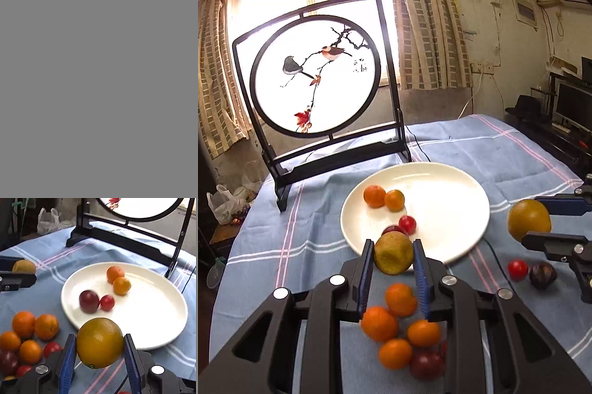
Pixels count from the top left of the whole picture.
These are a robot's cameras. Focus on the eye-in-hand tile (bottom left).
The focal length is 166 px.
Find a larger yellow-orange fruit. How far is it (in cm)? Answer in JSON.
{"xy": [100, 342], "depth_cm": 11.1}
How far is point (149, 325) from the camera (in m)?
0.30
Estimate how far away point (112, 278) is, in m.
0.38
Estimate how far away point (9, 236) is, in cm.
175.7
